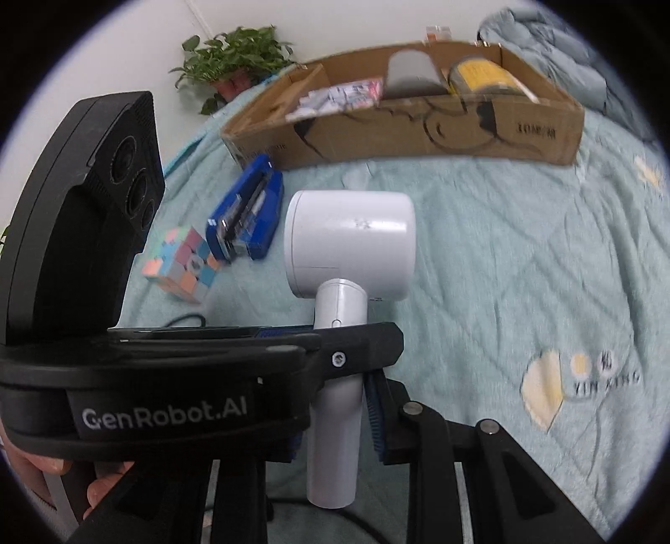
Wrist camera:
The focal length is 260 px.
point x=442, y=167 observed depth:
20 centimeters
camera-to-point x=395, y=119 distance:
18 centimeters
which farther point x=360, y=358 vs point x=222, y=117:
point x=222, y=117
farther from viewpoint point x=405, y=414 vs point x=342, y=478:
point x=342, y=478
3D distance between point x=405, y=414 and point x=360, y=358:
3 centimeters
